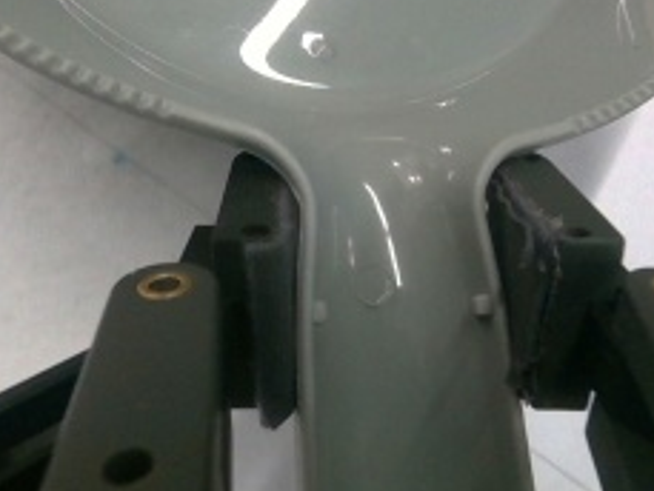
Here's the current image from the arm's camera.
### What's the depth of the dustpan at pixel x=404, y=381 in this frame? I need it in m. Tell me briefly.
0.088 meters, roughly.

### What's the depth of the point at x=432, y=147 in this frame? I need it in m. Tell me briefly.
0.104 meters, roughly.

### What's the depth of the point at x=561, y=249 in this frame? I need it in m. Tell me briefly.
0.078 meters, roughly.

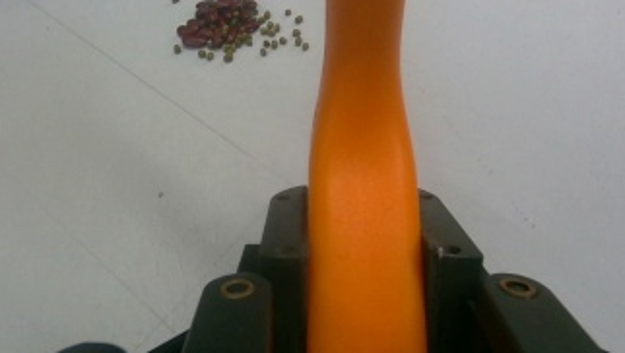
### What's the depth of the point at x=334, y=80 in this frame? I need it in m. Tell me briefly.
0.097 meters, roughly.

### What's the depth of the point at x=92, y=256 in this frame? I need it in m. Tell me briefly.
0.212 meters, roughly.

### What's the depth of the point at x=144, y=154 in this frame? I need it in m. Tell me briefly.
0.241 meters, roughly.

